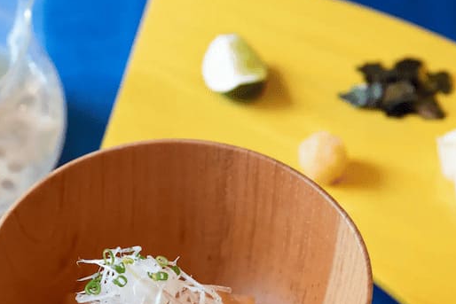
| depth at the lime wedge located at (233, 68) | 57.3 centimeters |
| distance from camera to the spot at pixel (268, 50) | 60.1 centimeters |
| closer to viewer the spot at pixel (279, 40) vs the spot at pixel (28, 281) | The spot at pixel (28, 281) |
